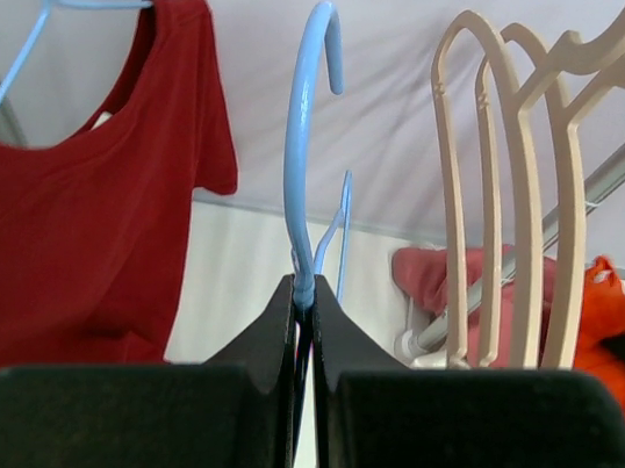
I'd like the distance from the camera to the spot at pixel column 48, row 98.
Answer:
That's 0.586 m.
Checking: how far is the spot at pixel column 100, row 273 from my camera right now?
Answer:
About 0.393 m from the camera.
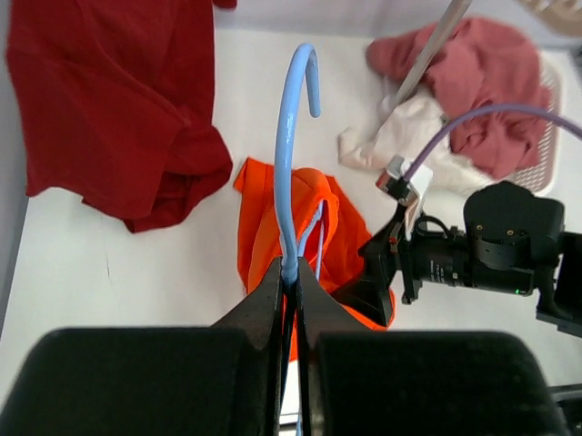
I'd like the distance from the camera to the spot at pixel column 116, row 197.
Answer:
That's 0.382 m.
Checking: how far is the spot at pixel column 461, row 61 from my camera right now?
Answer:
About 0.562 m from the camera.
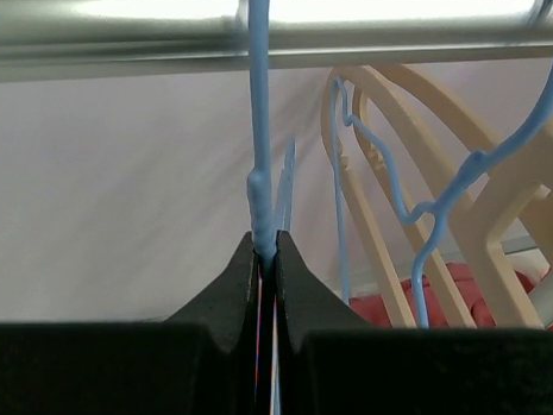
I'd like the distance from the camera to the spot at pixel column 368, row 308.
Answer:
That's 0.604 m.
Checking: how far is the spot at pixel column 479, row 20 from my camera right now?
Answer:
About 0.094 m from the camera.
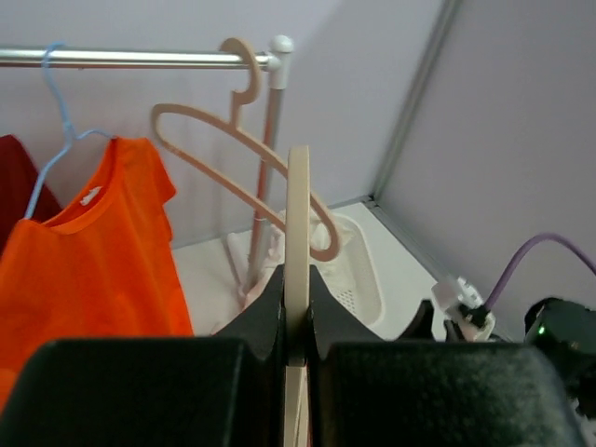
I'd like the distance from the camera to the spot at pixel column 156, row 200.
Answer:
That's 0.639 m.
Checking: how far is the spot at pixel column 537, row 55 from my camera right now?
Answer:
About 0.736 m from the camera.
